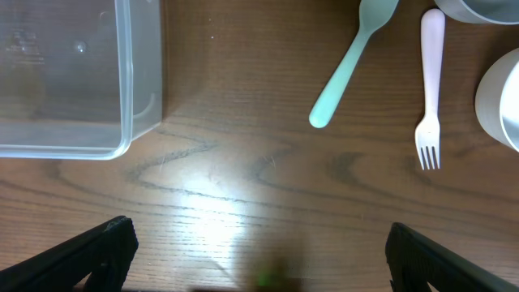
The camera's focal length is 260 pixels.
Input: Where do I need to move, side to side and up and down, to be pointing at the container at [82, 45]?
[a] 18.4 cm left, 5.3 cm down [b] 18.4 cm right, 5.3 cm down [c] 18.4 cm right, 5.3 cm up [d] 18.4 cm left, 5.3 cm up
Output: [d]
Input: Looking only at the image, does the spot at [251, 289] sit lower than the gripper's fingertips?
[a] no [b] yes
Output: [b]
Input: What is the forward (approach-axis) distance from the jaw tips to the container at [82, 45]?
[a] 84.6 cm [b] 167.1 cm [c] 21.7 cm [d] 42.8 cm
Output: [c]
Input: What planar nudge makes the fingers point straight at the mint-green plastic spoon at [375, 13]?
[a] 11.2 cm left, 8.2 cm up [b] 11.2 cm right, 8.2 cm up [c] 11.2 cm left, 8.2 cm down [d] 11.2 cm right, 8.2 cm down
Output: [b]
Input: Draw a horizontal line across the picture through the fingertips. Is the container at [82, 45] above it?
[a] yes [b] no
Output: [a]
